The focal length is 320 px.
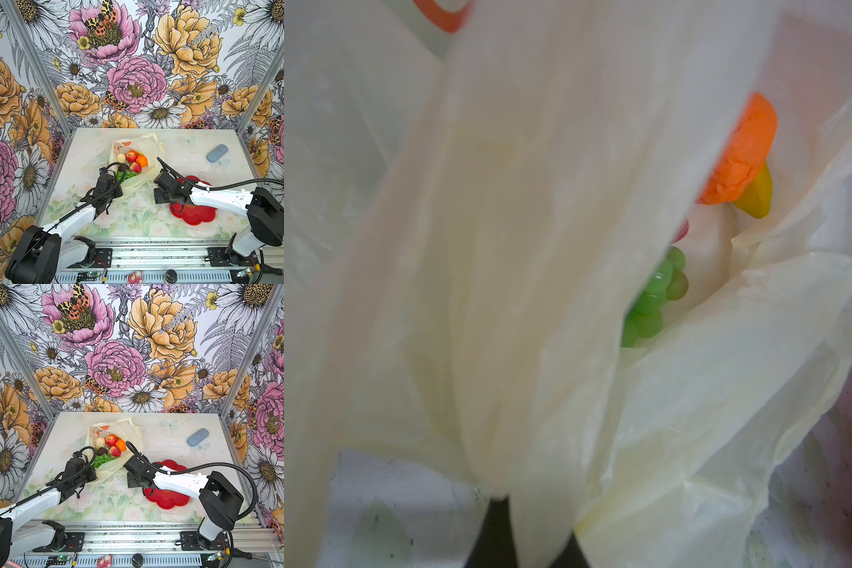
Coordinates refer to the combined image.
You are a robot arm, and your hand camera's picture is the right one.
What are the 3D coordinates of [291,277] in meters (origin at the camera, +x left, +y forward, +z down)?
(0.115, 0.118, -0.002)

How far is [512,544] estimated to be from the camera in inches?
2.47

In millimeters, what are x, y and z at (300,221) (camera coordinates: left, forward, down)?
(115, 122, -25)

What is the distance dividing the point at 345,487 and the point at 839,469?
32.5 cm

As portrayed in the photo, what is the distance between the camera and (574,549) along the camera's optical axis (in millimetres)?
67

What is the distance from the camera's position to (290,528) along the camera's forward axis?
0.10 m

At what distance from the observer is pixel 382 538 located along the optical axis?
4.71 inches

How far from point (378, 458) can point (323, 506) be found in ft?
0.07

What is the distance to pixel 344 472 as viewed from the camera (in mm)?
118

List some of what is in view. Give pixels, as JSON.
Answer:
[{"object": "bag", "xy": [502, 294]}, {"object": "grapes", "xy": [655, 300]}]

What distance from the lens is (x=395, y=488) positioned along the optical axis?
0.410 ft

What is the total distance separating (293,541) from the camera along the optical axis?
0.10 meters

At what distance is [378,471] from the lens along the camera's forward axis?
0.404 feet
